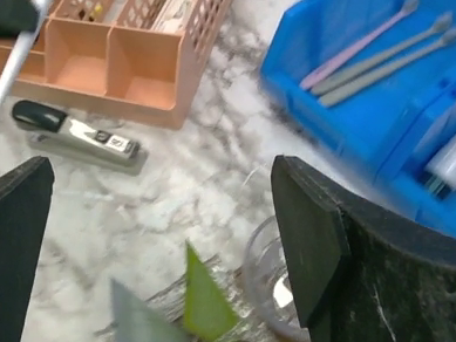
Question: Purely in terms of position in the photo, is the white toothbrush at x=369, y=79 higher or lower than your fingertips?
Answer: higher

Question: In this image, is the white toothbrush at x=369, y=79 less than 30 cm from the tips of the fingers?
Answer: no

